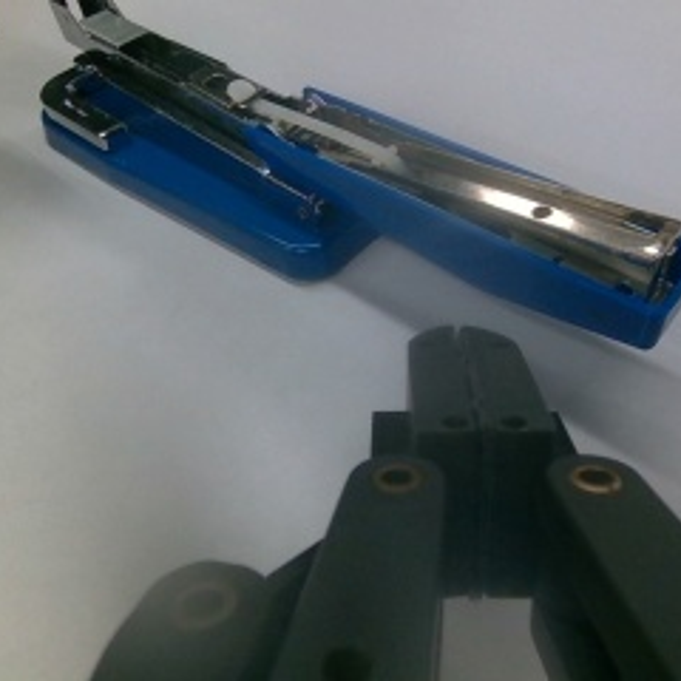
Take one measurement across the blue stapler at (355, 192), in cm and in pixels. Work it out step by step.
True size ≈ 4.5 cm
Opposite edges: (322, 277), (385, 116)
Size in the image = √((385 - 322)² + (277 - 116)²) = 173 px
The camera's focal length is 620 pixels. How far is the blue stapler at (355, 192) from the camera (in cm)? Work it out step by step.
Depth = focal length × true size / size in the image = 620 × 4.5 / 173 = 16.1 cm
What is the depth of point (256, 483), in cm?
13.2
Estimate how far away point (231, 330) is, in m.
0.16
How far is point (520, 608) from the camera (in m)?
0.11
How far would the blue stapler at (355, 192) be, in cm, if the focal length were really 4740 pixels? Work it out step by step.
Depth = focal length × true size / size in the image = 4740 × 4.5 / 173 = 123.3 cm
